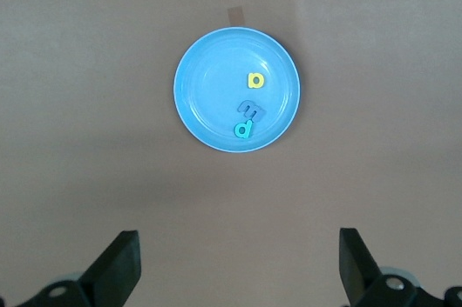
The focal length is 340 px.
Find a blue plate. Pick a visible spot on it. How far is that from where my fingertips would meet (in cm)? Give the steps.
Where the fingertips would meet: pixel (241, 235), depth ≈ 16.4 cm
Blue plate: pixel (237, 84), depth ≈ 54.6 cm
Forward = object depth - fingertip depth = 54.6 - 16.4 = 38.2 cm
Right of the fingertips ≈ -3.0 cm
Down from the fingertips ≈ -10.0 cm
Straight-line distance = sqrt(forward^2 + right^2 + down^2) = sqrt(38.2^2 + (-3.0)^2 + (-10.0)^2) = 39.6 cm
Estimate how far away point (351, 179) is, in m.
0.574
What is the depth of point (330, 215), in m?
0.581
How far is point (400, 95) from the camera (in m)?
0.558
